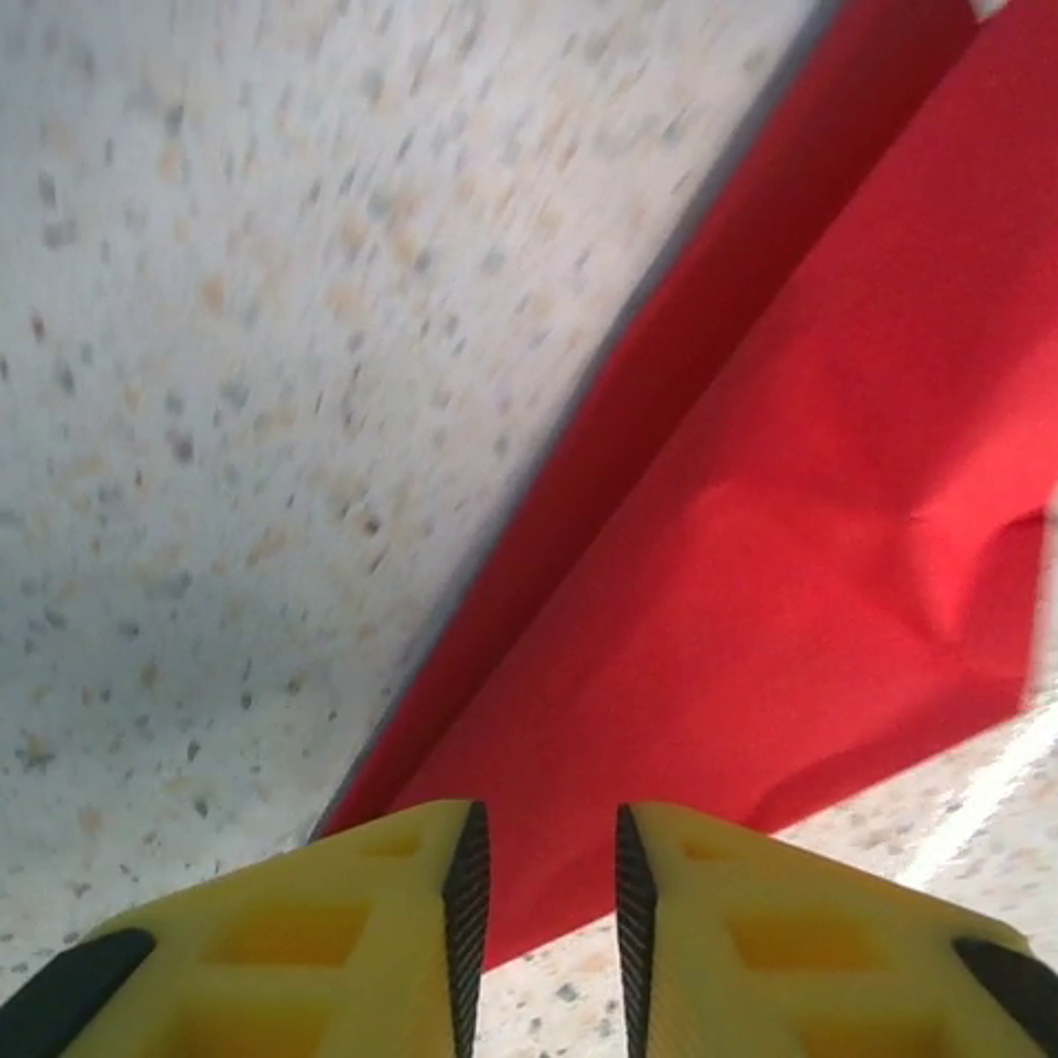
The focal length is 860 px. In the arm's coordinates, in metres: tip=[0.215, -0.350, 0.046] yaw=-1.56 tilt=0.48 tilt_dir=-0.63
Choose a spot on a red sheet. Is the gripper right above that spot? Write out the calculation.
Red sheet: at (783, 618)
Going straight down, the gripper lands at: (480, 734)
Error right in the picture ~ 0.047 m
Error up in the picture ~ 0.016 m
Picture right, in the arm's axes = (cos(yaw), sin(yaw)) = (cos(-1.56), sin(-1.56)) = (0.011, -1.000)
Picture up, in the arm's axes = (-sin(yaw), cos(yaw)) = (1.000, 0.011)
Move = error right * picture right + error up * picture up = 0.047 * (0.011, -1.000) + 0.016 * (1.000, 0.011) = (0.017, -0.047) m
Goal = tip + move = (0.215, -0.350) + (0.017, -0.047) = (0.232, -0.397) m
Length of the move = sqrt(0.017**2 + (-0.047)**2) = 0.050 m
Lined up (within 0.02 m)? 0.050 >= 0.02, so no
